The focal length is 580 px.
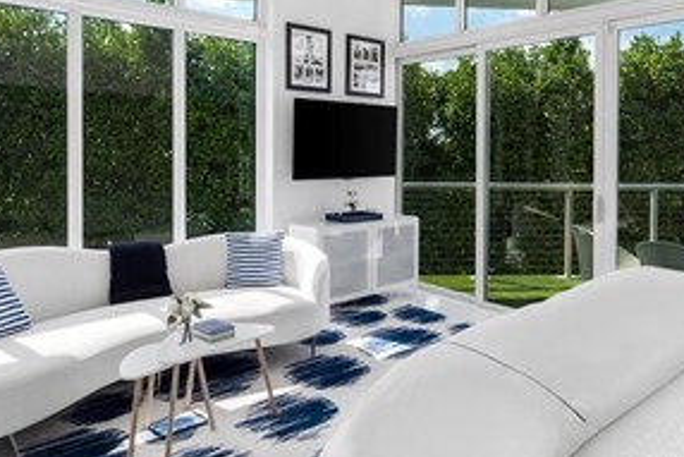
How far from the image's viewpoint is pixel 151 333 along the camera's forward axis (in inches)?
123

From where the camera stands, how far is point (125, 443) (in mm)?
2815

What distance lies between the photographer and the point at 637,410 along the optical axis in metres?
1.53

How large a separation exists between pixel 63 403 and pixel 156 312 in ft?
2.31

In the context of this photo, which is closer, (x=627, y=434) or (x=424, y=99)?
(x=627, y=434)

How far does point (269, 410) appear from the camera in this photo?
10.0 ft

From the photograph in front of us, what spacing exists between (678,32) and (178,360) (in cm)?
343

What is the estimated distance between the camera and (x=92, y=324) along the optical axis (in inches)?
125

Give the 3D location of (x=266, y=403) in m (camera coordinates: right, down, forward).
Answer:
(-0.36, 0.86, 3.15)

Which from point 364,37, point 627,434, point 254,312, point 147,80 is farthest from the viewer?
point 364,37

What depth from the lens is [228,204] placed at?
15.3 feet

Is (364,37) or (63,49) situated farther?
(364,37)

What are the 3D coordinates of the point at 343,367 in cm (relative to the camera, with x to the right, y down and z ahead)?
(3, 80, 360)

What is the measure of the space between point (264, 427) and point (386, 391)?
4.85 ft

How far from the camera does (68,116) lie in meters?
3.81

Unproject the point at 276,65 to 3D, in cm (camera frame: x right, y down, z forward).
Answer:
(-50, -133, 457)

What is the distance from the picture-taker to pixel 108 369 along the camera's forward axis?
9.63 ft

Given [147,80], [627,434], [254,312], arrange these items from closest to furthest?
1. [627,434]
2. [254,312]
3. [147,80]

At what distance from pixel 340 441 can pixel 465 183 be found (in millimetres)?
3547

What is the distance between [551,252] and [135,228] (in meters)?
3.03

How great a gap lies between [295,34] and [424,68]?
4.03 ft

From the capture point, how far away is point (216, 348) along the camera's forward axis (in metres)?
2.84
